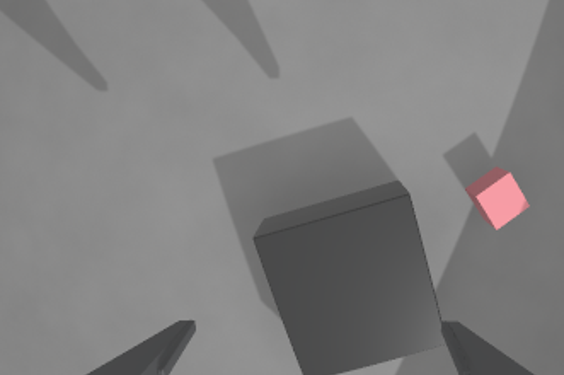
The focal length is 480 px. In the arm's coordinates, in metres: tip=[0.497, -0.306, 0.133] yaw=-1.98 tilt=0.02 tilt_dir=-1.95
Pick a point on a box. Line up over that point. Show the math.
Box: pixel (351, 280)
Going straight down, the gripper lands at: (320, 268)
Offset right in the image ≈ 0.015 m
Offset up in the image ≈ -0.007 m
Image right, in the arm's axes = (cos(yaw), sin(yaw)) = (cos(-1.98), sin(-1.98)) = (-0.398, -0.917)
Image up, in the arm's axes = (-sin(yaw), cos(yaw)) = (0.917, -0.398)
Move = offset right · image right + offset up · image up = 0.015 · (-0.398, -0.917) + (-0.007) · (0.917, -0.398) = (-0.012, -0.011) m
Target = tip + move = (0.497, -0.306) + (-0.012, -0.011) = (0.485, -0.317) m
Length of the move = √((-0.012)² + (-0.011)²) = 0.016 m
Already lined up (within 0.02 m)? 0.016 < 0.02, so yes
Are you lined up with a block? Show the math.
Block: pixel (496, 196)
Going straight down, the gripper lands at: (320, 268)
Offset right in the image ≈ 0.092 m
Offset up in the image ≈ 0.030 m
Image right, in the arm's axes = (cos(yaw), sin(yaw)) = (cos(-1.98), sin(-1.98)) = (-0.398, -0.917)
Image up, in the arm's axes = (-sin(yaw), cos(yaw)) = (0.917, -0.398)
Move = offset right · image right + offset up · image up = 0.092 · (-0.398, -0.917) + 0.030 · (0.917, -0.398) = (-0.009, -0.096) m
Target = tip + move = (0.497, -0.306) + (-0.009, -0.096) = (0.488, -0.402) m
Length of the move = √((-0.009)² + (-0.096)²) = 0.096 m
Lined up (within 0.02 m)? 0.096 ≥ 0.02, so no
